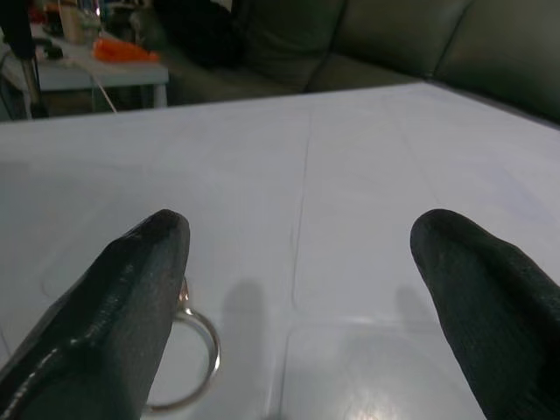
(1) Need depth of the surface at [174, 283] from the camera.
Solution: 8.9 centimetres
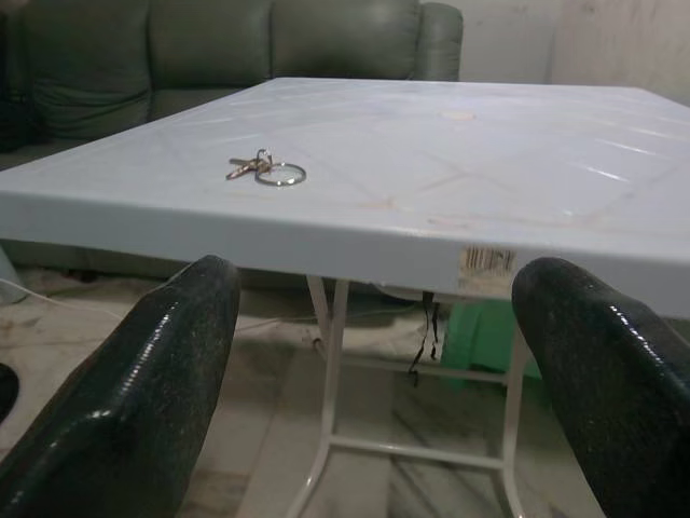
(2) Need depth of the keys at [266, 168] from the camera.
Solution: 35.9 centimetres
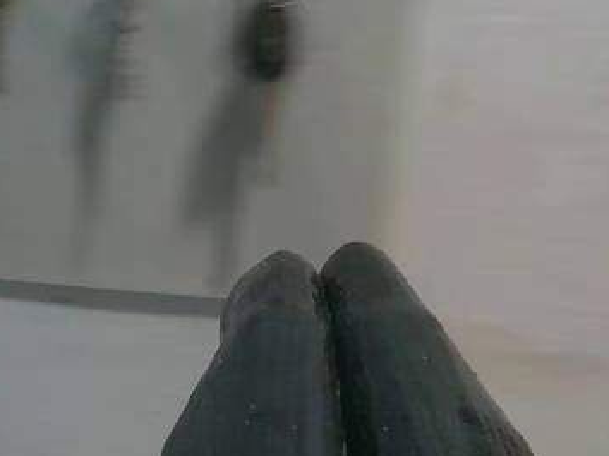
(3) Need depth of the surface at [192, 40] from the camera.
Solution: 31.9 centimetres
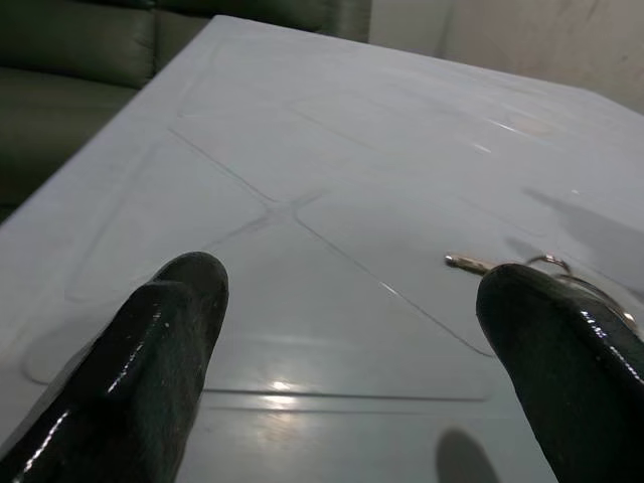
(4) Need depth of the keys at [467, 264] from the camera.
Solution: 18.5 centimetres
